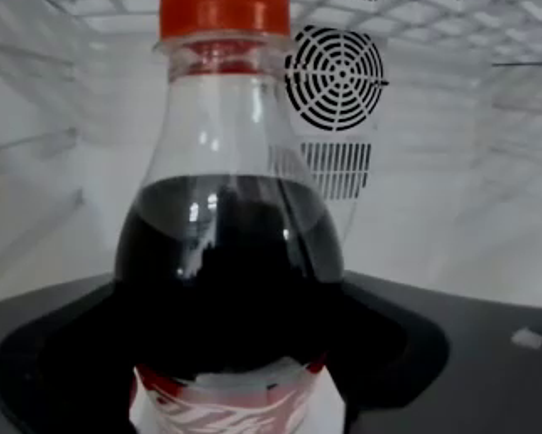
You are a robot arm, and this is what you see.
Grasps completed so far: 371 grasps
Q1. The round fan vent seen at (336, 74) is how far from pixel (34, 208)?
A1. About 191 mm

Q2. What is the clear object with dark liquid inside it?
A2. It is a bottle of dark soda.

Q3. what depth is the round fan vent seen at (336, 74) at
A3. About 149 mm

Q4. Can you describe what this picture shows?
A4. A partly full bottle of dark soda with an orange-red cap stands between black gripper fingers, in front of a white interior with vents on the back wall.

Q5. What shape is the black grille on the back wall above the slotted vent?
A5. The grille is round.

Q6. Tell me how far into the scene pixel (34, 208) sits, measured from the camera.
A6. About 89 mm

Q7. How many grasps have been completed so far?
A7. So far, 371 grasps have been completed.

